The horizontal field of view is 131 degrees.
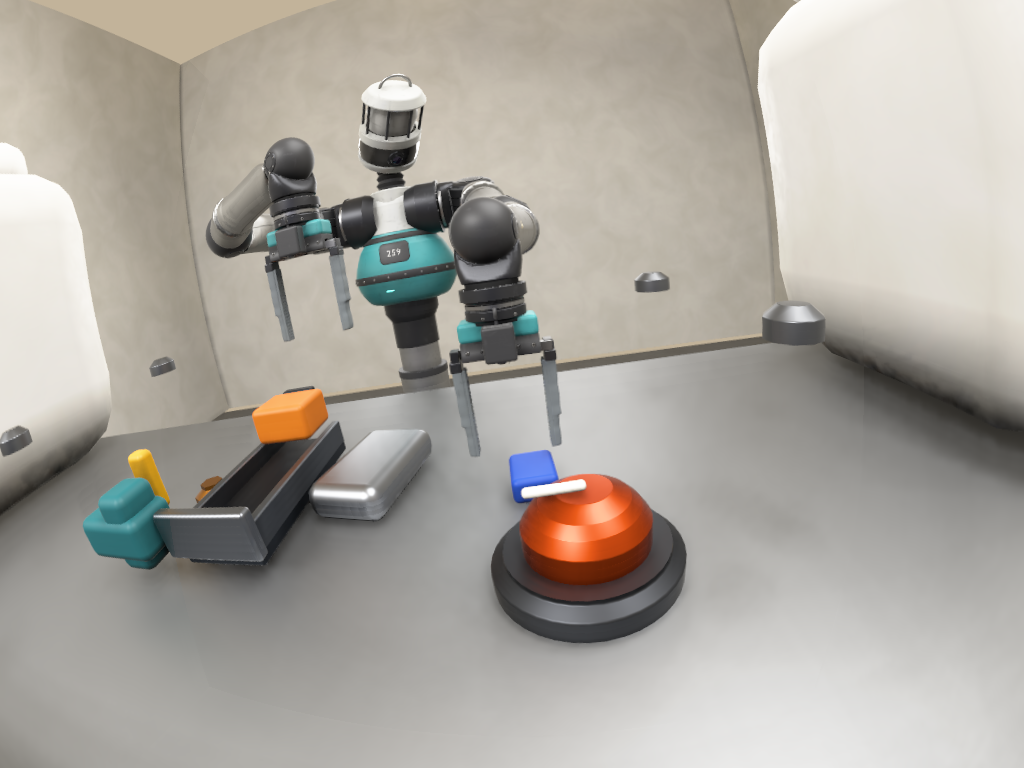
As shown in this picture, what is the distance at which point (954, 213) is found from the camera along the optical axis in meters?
0.296

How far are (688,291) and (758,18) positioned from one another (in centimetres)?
291.2

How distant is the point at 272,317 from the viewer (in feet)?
13.032

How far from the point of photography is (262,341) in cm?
403.9

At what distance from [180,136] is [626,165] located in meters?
4.607

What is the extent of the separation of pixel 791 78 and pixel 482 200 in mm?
583

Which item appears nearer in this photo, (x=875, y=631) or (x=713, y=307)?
(x=875, y=631)

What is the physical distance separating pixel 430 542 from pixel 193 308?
4.671m

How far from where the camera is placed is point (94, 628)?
26.7 cm

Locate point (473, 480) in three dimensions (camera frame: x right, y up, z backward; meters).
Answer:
(-0.046, -0.115, -0.526)

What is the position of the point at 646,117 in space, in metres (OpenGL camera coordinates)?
(1.242, 2.460, -3.507)

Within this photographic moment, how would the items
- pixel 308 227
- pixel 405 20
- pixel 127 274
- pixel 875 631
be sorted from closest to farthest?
pixel 875 631
pixel 308 227
pixel 127 274
pixel 405 20

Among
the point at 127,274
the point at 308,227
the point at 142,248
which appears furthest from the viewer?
the point at 142,248

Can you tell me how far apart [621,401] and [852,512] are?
1.357 ft

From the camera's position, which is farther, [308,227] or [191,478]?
[191,478]

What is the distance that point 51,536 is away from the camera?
42.4 centimetres

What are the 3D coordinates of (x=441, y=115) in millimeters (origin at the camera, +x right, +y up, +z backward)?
(-630, 2399, -3479)

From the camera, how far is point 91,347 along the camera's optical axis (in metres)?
0.730

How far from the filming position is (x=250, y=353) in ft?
13.354

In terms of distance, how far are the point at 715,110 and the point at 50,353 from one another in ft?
15.962

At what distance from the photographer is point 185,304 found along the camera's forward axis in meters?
3.592

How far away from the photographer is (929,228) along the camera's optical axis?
341mm

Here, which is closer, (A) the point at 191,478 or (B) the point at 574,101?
(A) the point at 191,478
